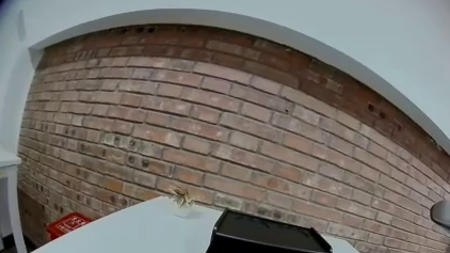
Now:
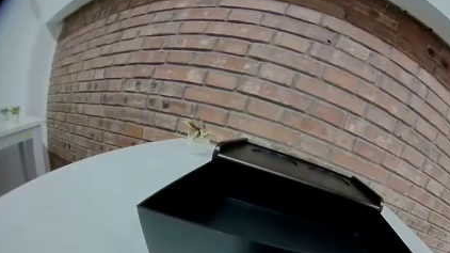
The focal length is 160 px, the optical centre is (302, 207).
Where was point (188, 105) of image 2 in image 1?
[166, 166]
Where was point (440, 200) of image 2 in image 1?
[391, 226]
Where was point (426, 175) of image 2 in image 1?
[374, 209]
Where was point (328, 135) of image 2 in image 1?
[290, 189]
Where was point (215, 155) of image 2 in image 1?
[214, 233]
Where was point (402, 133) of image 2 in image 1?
[350, 180]
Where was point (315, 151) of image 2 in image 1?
[279, 203]
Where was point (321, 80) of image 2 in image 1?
[281, 145]
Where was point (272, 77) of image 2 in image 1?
[241, 144]
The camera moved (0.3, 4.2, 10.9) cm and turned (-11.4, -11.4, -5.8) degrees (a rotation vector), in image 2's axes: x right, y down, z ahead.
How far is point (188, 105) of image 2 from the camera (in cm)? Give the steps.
In image 1: (166, 166)
Lens distortion: too large to triangulate
Estimated depth: about 41.4 cm
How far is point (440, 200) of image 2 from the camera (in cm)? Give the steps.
In image 1: (391, 226)
Lens distortion: too large to triangulate
Estimated depth: about 58.7 cm
